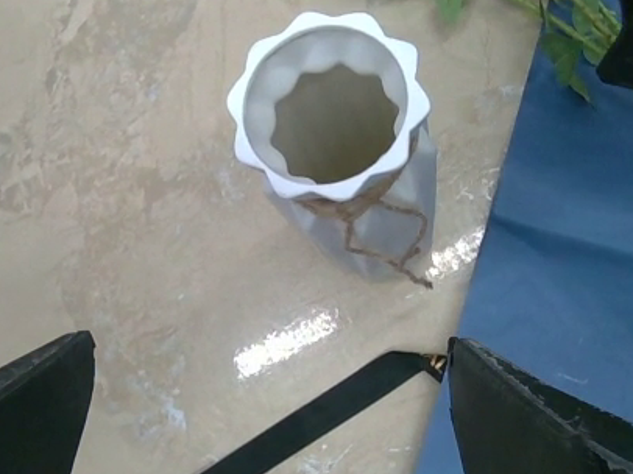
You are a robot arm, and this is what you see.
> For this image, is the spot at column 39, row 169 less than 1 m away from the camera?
Yep
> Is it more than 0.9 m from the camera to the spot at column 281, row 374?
Nope
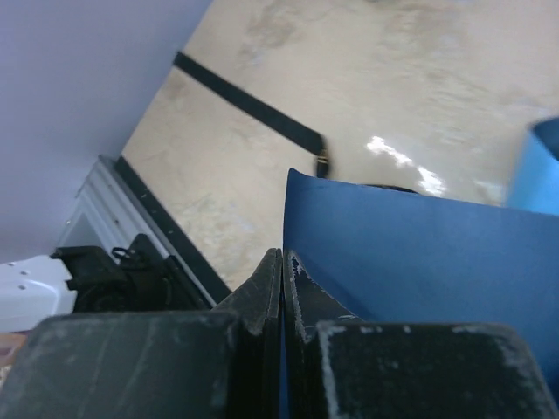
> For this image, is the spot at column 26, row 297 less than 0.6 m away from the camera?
Yep
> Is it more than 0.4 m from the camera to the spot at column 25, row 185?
Yep
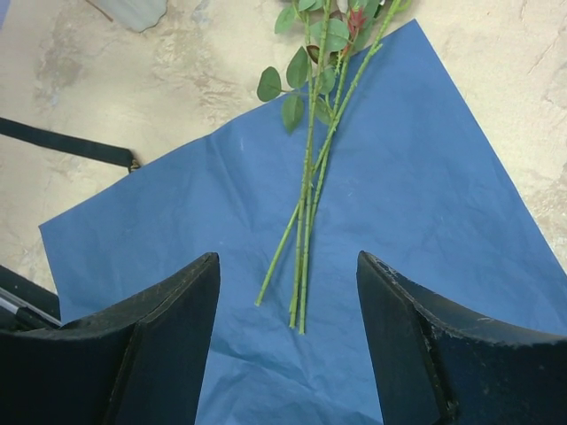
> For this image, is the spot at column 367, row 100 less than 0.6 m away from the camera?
Yep
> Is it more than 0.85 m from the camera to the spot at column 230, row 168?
Nope
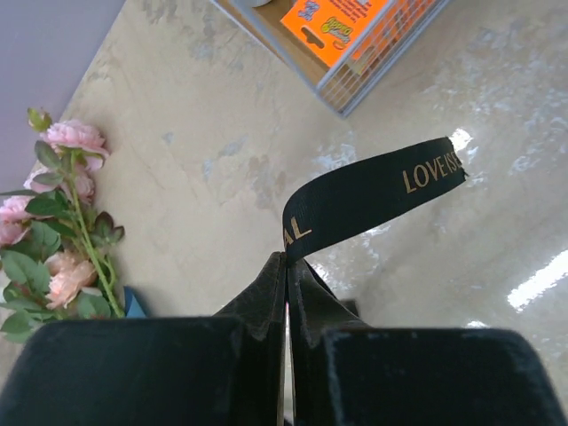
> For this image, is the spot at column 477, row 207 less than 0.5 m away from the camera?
Yep
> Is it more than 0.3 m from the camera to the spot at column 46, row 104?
Yep
